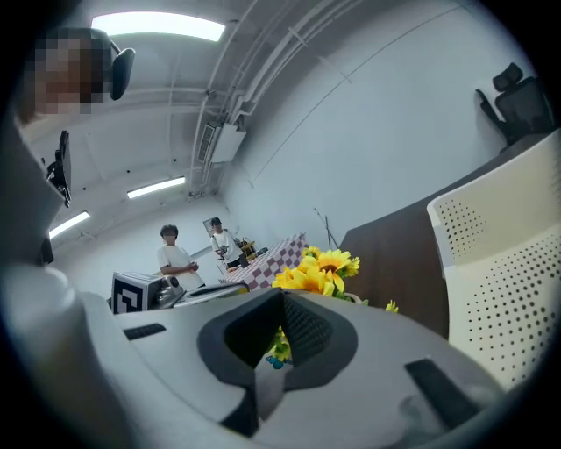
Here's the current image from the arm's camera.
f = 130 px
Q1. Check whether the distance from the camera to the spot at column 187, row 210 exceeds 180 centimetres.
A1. Yes.

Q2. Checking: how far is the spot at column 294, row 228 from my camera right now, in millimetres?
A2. Estimated at 2478 millimetres.

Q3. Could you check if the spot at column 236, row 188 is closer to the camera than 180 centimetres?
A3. No.

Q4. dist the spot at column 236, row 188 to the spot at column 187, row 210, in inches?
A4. I'd say 64.1 inches.

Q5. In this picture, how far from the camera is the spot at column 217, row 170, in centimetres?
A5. It's about 321.9 centimetres away.

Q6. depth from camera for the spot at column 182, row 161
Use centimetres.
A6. Maybe 239.7 centimetres.

